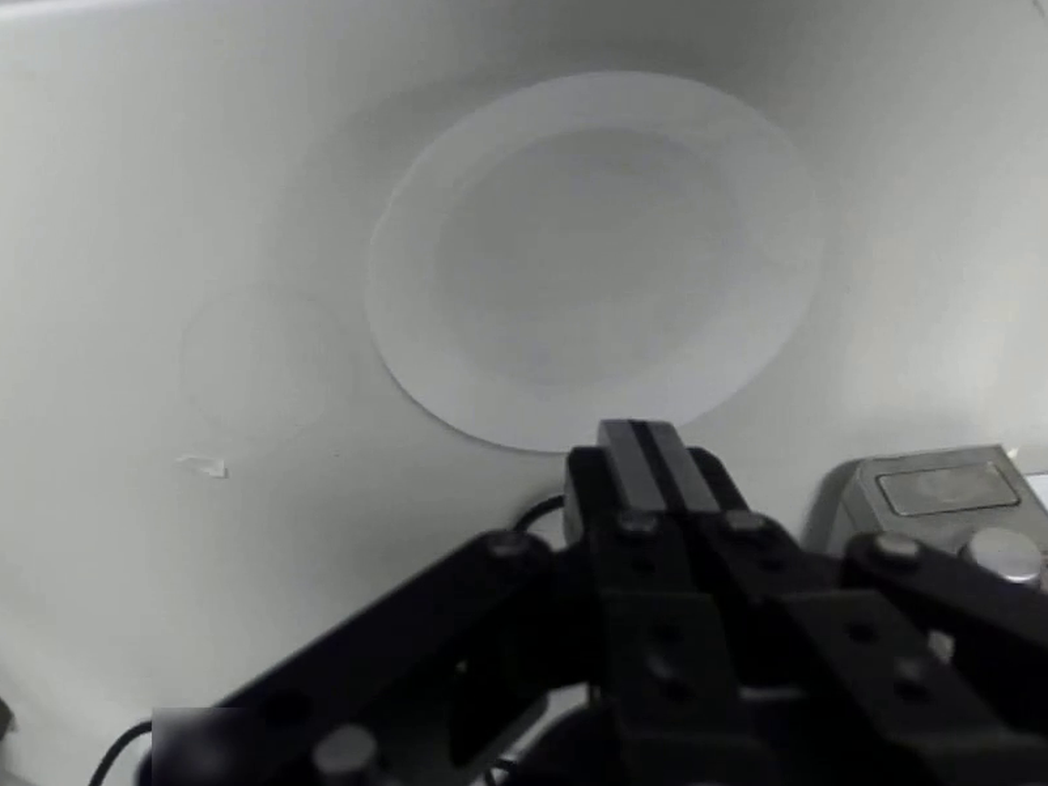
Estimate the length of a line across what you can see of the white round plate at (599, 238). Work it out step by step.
Physical size ≈ 19.1 cm
Edge pixels: (366, 310), (816, 204)
Size in the image = √((816 - 366)² + (310 - 204)²) = 462 px
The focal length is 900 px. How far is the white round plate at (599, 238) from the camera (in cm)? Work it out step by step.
Distance = focal length · physical size / size in the image = 900 · 19.1 / 462 = 37.2 cm
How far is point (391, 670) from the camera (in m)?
0.097
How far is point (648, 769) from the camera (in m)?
0.076
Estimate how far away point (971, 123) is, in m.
0.352
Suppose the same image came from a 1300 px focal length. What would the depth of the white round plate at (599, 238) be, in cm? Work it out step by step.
Distance = focal length · physical size / size in the image = 1300 · 19.1 / 462 = 53.7 cm
